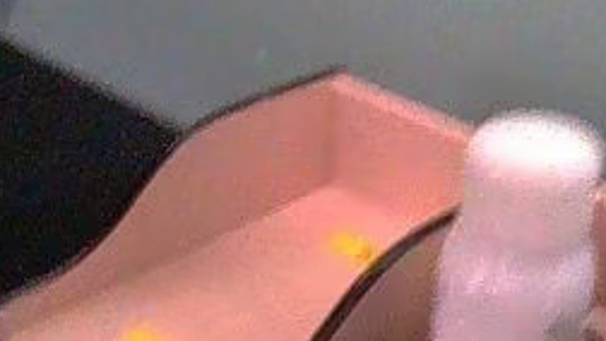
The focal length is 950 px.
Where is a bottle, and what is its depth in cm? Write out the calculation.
Location: (515, 262)
Opposite edges: (439, 274), (589, 304)
Span in pixels = √((589 − 439)² + (304 − 274)²) = 153 px
True span ≈ 4.1 cm
Distance = focal length × true span ÷ span in pixels = 950 × 4.1 ÷ 153 = 25.5 cm
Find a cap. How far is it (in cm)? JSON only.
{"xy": [532, 162], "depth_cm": 23.5}
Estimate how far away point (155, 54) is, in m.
0.679
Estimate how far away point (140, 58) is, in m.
0.696
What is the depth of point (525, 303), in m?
0.250
